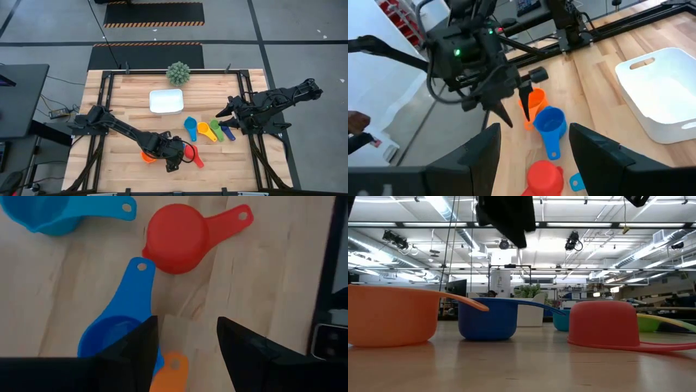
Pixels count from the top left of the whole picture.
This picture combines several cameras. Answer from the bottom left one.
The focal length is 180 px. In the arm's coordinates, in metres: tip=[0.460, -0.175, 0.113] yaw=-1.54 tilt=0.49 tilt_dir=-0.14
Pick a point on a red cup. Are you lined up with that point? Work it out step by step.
Red cup: at (177, 238)
Where the gripper would land: (176, 323)
Offset right in the picture ≈ -0.003 m
Offset up in the picture ≈ 0.085 m
Picture right, in the arm's axes = (cos(yaw), sin(yaw)) = (cos(-1.54), sin(-1.54)) = (0.031, -1.000)
Picture up, in the arm's axes = (-sin(yaw), cos(yaw)) = (1.000, 0.031)
Move = offset right × picture right + offset up × picture up = -0.003 × (0.031, -1.000) + 0.085 × (1.000, 0.031) = (0.085, 0.006) m
New position = tip + move = (0.460, -0.175) + (0.085, 0.006) = (0.545, -0.169) m
Distance to move = √(0.085² + 0.006²) = 0.085 m
Lined up (within 0.02 m)? 0.085 ≥ 0.02, so no
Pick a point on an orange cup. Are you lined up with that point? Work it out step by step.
Orange cup: at (170, 371)
Where the gripper would land: (176, 323)
Offset right in the picture ≈ -0.008 m
Offset up in the picture ≈ -0.057 m
Picture right, in the arm's axes = (cos(yaw), sin(yaw)) = (cos(-1.54), sin(-1.54)) = (0.031, -1.000)
Picture up, in the arm's axes = (-sin(yaw), cos(yaw)) = (1.000, 0.031)
Move = offset right × picture right + offset up × picture up = -0.008 × (0.031, -1.000) + (-0.057) × (1.000, 0.031) = (-0.057, 0.006) m
New position = tip + move = (0.460, -0.175) + (-0.057, 0.006) = (0.403, -0.169) m
Distance to move = √((-0.057)² + 0.006²) = 0.057 m
Lined up (within 0.02 m)? 0.057 ≥ 0.02, so no
